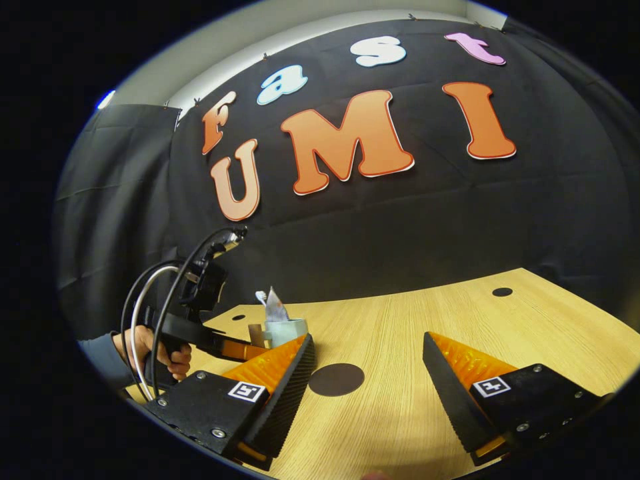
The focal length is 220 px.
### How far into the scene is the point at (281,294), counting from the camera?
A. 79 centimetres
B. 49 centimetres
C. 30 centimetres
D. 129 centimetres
A

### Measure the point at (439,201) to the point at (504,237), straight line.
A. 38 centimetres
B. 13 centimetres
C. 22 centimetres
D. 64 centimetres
C

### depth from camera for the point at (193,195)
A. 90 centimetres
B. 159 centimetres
A

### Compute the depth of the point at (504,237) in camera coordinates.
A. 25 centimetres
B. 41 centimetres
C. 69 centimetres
B

